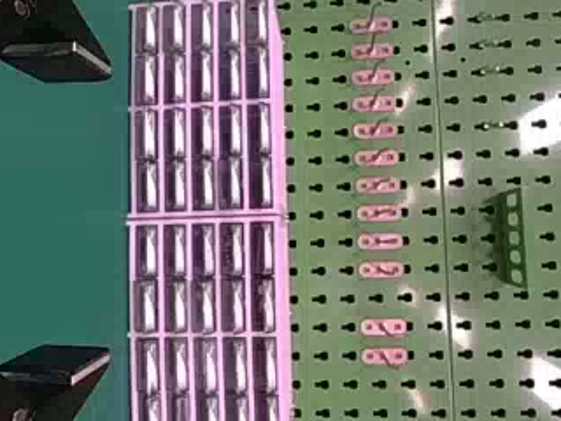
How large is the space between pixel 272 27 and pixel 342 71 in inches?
6.92

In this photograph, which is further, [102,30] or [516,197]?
[516,197]

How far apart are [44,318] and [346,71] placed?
1.970 ft

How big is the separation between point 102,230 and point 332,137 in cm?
40.8

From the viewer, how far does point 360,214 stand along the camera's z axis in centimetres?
67.0

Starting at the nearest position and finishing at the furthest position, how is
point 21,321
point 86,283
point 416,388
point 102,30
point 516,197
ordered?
point 21,321, point 86,283, point 102,30, point 516,197, point 416,388

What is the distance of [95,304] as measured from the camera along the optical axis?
490 mm

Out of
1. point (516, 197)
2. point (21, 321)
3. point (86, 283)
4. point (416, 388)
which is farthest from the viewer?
point (416, 388)

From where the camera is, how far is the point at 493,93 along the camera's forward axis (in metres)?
0.663

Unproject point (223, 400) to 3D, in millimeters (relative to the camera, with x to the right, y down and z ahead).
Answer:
(-79, 265, 524)

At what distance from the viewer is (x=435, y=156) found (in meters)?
0.665

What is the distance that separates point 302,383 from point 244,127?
44.8cm

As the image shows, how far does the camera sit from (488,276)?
25.19 inches

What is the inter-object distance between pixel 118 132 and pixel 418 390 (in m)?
0.637

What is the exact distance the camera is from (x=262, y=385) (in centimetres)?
52.5

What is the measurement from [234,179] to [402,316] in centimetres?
37.7

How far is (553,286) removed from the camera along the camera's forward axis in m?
0.627

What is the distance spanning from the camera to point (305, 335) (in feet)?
2.184

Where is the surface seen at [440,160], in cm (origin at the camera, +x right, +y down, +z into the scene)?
(28.5, -8.9, 66.4)

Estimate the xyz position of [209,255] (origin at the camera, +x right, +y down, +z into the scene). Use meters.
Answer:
(-0.099, 0.063, 0.535)

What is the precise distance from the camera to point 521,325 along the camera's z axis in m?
0.640

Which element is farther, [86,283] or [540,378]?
[540,378]

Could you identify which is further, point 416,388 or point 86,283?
point 416,388
